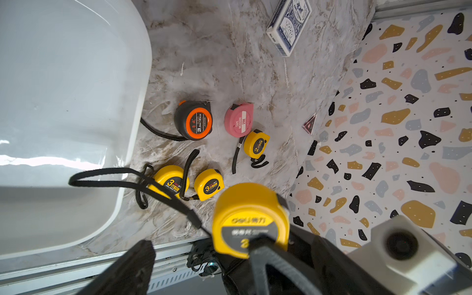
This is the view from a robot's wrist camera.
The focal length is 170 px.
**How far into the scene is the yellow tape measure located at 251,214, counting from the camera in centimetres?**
10.6 cm.

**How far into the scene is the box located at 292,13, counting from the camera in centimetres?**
29.3 cm.

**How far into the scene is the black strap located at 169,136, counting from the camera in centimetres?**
26.2 cm.

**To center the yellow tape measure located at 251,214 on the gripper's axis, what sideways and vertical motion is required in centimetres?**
1.2 cm right; 0.8 cm up.

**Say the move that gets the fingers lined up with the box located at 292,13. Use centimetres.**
10.5 cm right; 16.3 cm up.

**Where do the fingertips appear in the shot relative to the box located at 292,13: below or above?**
Below.

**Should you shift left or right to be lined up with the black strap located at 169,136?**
Left.

